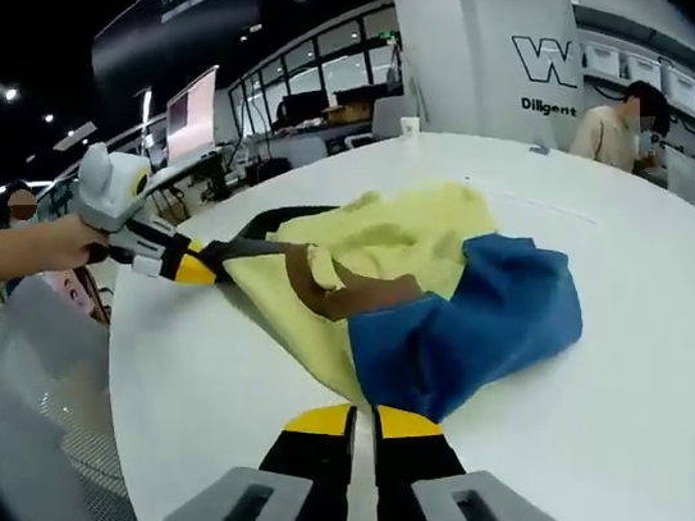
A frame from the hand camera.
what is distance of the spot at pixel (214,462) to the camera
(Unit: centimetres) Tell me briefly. Somewhere near 11.4 centimeters.
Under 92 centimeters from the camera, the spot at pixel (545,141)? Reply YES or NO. NO
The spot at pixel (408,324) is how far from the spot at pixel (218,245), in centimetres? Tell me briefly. approx 22.3 centimeters
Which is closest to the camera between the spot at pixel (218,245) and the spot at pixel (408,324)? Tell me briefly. Should be the spot at pixel (408,324).
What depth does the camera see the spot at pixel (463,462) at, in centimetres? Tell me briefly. 9.7 centimeters, roughly.
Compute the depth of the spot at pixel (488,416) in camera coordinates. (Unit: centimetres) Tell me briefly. 11.5 centimeters, roughly.
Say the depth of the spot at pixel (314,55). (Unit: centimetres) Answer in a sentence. It's roughly 355.5 centimeters from the lens.
